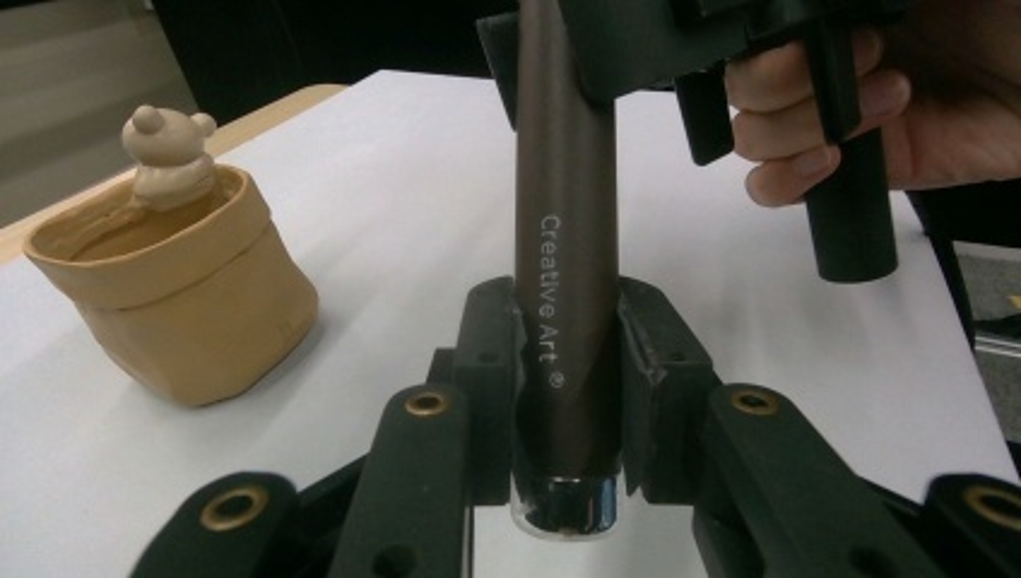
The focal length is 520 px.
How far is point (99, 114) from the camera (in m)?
1.244
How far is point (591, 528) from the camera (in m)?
0.083
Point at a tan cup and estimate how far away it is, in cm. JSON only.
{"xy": [196, 302], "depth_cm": 18.7}
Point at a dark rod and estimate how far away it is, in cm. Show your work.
Pixel: (564, 246)
Edges: (567, 39), (567, 535)
Size in the image = 535 - 39 = 496 px
True size: about 8.2 cm
Distance from the camera = focal length * true size / size in the image = 520 * 8.2 / 496 = 8.6 cm
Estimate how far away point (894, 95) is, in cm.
14.0
